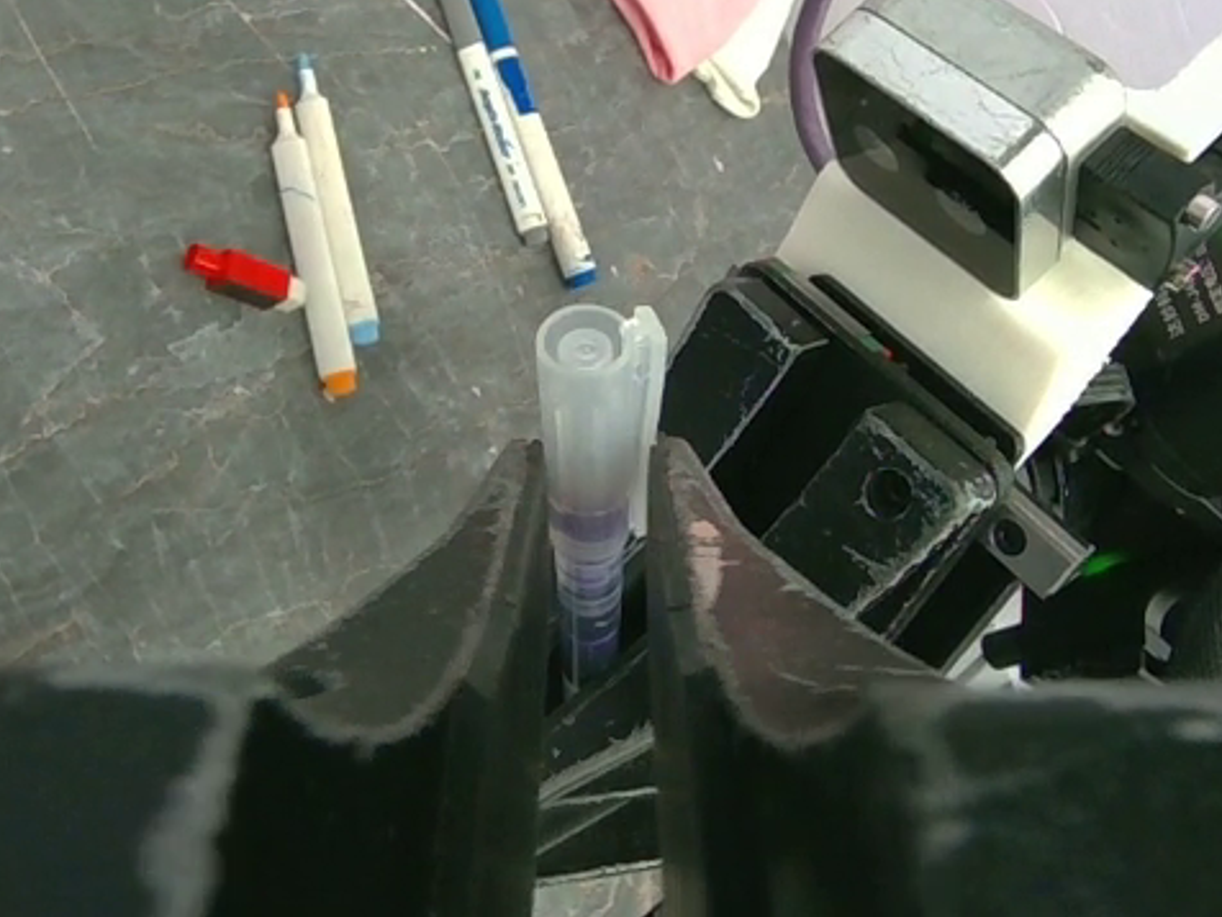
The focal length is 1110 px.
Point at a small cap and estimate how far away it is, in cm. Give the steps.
Position in the image: (237, 273)
Edge pixels: (183, 254), (302, 297)
Apparent size = √((302 - 183)² + (297 - 254)²) = 127 px
True size ≈ 4.0 cm
Distance = focal length × true size / apparent size = 1110 × 4.0 / 127 = 35.0 cm
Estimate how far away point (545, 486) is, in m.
0.135
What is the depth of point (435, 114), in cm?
47.1
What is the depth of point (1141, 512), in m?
0.255
